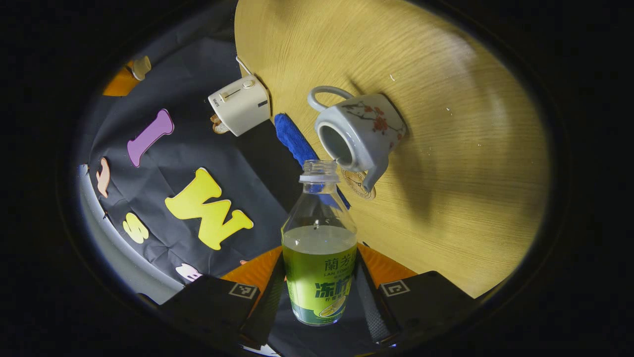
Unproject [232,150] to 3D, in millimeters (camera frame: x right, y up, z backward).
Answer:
(-290, 118, -480)

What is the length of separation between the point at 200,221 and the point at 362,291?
24.73 inches

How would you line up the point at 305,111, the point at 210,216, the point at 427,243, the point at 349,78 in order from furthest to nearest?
the point at 210,216 > the point at 305,111 > the point at 427,243 > the point at 349,78

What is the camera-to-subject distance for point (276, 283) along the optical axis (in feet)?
0.265

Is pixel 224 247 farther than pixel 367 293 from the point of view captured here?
Yes

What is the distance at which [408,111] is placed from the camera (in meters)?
0.112

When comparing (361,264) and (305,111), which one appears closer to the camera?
(361,264)

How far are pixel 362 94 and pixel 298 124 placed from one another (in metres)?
0.225

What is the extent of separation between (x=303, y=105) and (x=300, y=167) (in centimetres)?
33.1

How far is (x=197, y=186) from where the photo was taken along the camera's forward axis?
452 mm

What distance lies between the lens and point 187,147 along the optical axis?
1.366 ft

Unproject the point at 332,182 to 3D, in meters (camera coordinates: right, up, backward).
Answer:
(0.010, -0.001, -0.102)

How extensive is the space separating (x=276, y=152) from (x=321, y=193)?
47.4 centimetres

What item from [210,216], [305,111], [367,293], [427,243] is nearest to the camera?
[367,293]

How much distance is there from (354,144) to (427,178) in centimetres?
10.3

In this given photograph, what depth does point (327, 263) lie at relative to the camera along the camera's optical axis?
8.8cm

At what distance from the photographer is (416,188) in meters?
0.168

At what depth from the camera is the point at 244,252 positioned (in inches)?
21.83

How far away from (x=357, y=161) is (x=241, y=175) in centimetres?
47.8

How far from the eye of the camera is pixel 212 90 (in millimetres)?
403

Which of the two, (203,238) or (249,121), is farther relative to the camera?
(203,238)

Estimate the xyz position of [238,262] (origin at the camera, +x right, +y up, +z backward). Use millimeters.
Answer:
(-347, -409, -555)

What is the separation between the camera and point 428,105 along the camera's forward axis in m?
0.089
